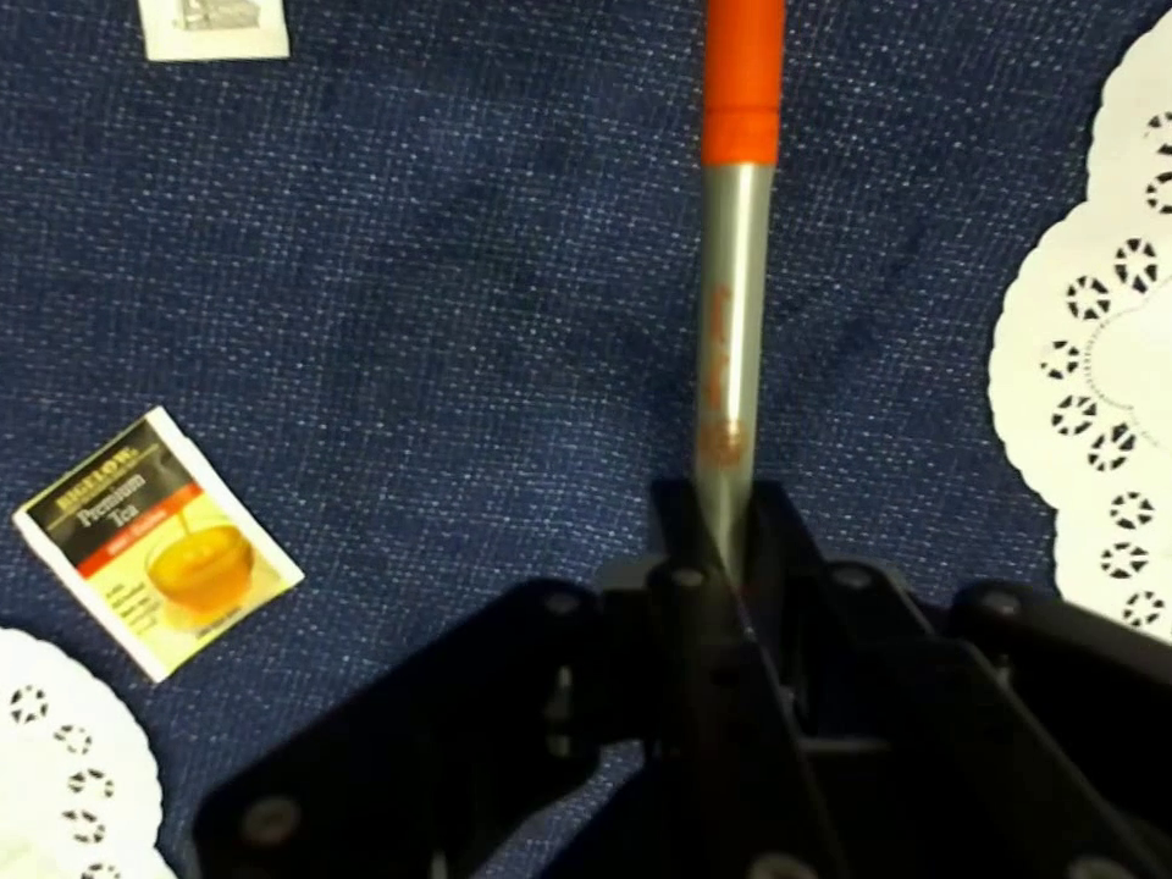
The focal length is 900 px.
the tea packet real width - 6cm
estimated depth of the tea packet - 25cm
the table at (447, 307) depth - 24cm
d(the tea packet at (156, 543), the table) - 11cm
